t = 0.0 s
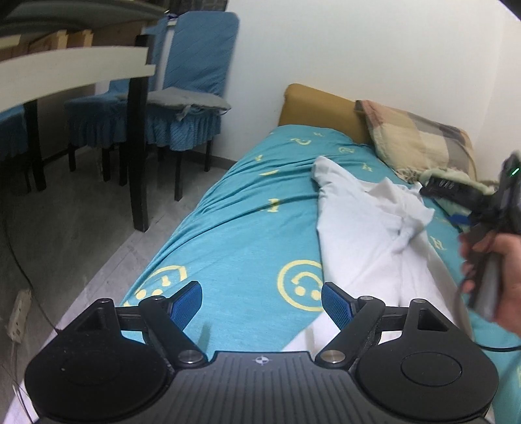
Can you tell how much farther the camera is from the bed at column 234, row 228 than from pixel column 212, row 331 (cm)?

about 12.4 cm

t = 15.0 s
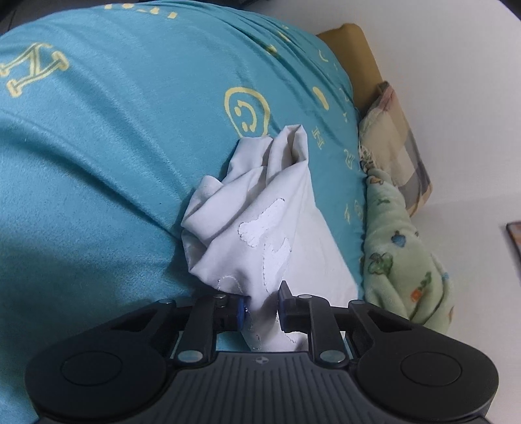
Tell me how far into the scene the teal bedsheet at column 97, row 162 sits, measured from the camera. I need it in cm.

about 11.5 cm

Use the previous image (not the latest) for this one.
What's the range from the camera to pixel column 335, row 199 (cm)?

about 42.0 cm

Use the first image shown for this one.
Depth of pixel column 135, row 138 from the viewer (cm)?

about 65.7 cm

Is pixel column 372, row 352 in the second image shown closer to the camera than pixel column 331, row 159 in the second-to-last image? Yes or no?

yes

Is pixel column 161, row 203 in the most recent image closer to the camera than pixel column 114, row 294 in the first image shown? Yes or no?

yes

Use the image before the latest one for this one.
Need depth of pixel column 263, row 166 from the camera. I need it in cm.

about 51.6 cm

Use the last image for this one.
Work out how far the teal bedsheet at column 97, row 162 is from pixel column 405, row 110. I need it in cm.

about 134.9 cm

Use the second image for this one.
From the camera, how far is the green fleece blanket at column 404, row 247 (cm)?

about 61.2 cm

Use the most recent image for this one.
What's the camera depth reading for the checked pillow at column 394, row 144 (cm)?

about 90.4 cm

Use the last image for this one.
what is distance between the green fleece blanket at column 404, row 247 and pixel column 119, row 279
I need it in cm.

about 69.4 cm

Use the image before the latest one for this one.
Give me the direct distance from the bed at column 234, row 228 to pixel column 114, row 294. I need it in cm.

about 55.3 cm

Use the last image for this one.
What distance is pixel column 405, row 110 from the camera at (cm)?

about 100.3 cm

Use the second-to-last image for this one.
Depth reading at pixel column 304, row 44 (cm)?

about 94.8 cm

